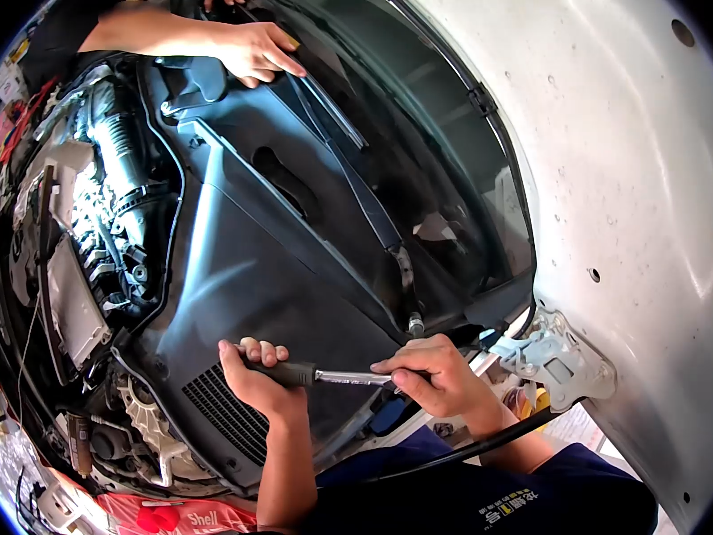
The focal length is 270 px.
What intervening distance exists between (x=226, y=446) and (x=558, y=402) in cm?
49.5

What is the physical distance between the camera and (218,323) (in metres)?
0.340

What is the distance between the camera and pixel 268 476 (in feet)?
0.888

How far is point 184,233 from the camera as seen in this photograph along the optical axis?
35.9 cm

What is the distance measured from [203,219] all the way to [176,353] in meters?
0.207

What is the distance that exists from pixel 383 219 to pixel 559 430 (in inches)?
90.71

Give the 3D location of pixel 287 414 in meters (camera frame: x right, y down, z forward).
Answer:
(-0.077, 0.164, 0.269)

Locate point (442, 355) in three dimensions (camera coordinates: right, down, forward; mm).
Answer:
(84, 84, 246)

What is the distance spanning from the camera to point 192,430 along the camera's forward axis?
0.344 metres

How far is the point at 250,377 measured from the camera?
0.849 ft

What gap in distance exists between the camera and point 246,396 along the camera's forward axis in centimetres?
25.9

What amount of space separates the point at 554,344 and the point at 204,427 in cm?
54.5

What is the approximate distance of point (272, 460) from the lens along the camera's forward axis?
268 mm

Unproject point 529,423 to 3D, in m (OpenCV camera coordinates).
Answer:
(0.200, 0.175, 0.229)

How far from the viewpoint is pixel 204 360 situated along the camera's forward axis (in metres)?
0.343

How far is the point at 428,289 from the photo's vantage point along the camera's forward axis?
454 mm

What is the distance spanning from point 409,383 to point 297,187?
0.309 metres

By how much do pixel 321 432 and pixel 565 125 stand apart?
51.2 cm
